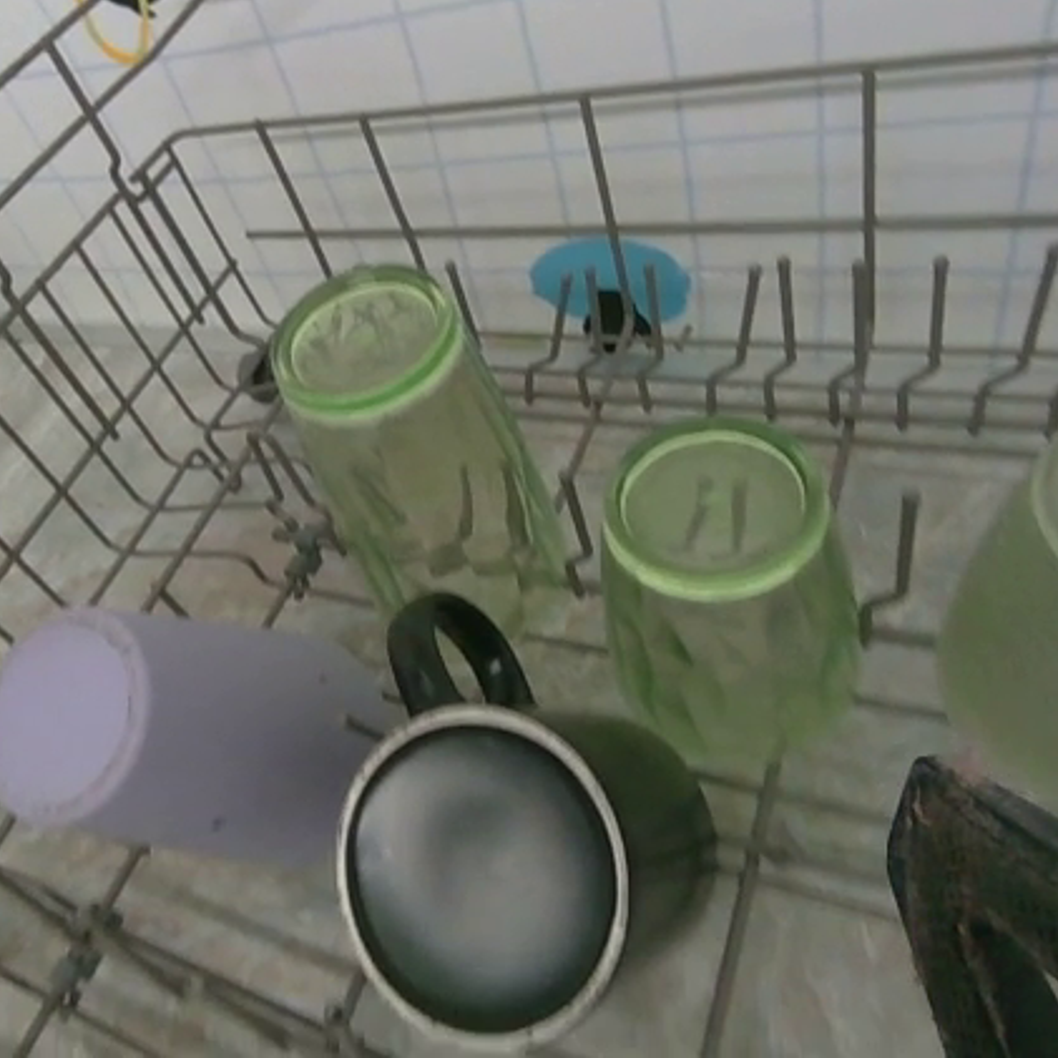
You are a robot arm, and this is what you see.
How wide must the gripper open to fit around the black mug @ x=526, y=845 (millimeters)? 81
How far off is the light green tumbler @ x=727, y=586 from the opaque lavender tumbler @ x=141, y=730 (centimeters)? 16.2
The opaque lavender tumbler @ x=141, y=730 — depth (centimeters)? 26.2
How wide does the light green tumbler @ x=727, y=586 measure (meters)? 0.069
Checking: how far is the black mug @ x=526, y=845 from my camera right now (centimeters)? 23.9
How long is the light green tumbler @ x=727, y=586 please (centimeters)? 11.2
